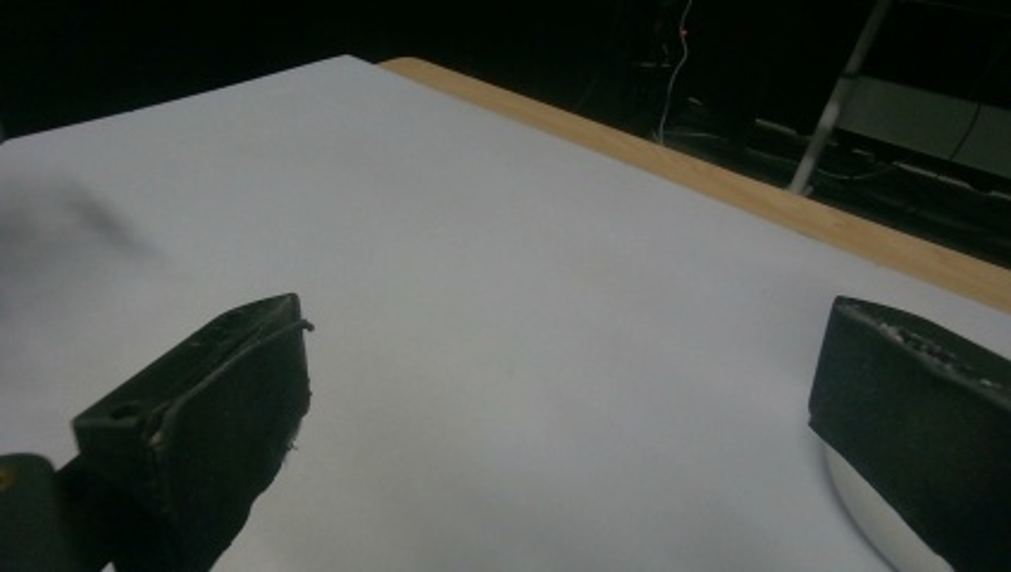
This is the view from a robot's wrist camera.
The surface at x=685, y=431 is zero centimetres above the table.
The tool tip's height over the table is fourteen centimetres.
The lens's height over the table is twenty-two centimetres.
